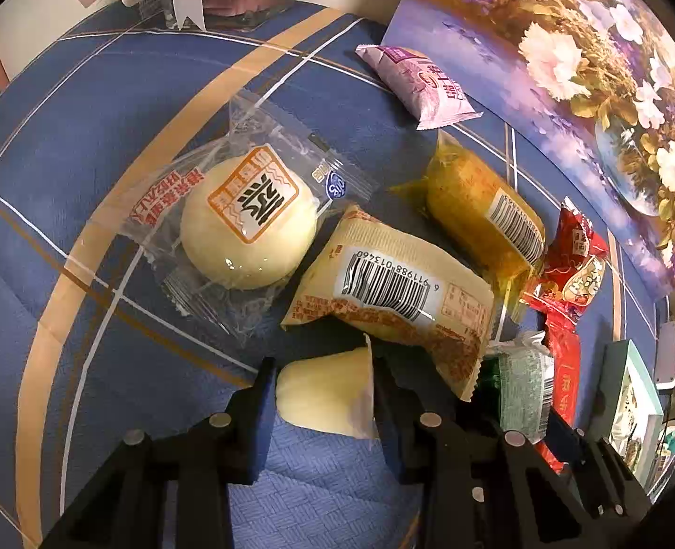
The spot at [405, 172] has a depth from the camera of 7 inches.
The spot at [401, 96] sits 7 inches from the camera.
Of the spot at [405, 148] and the spot at [187, 141], the camera is farther from the spot at [405, 148].
